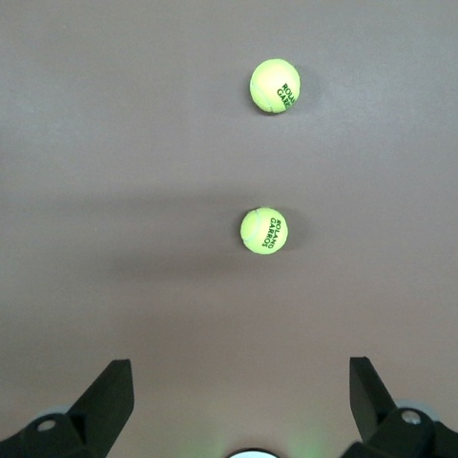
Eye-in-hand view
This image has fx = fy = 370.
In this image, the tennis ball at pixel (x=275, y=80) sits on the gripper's right.
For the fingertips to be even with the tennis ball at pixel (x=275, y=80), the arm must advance 34 cm.
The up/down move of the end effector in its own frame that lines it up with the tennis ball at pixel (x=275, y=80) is 22 cm up.
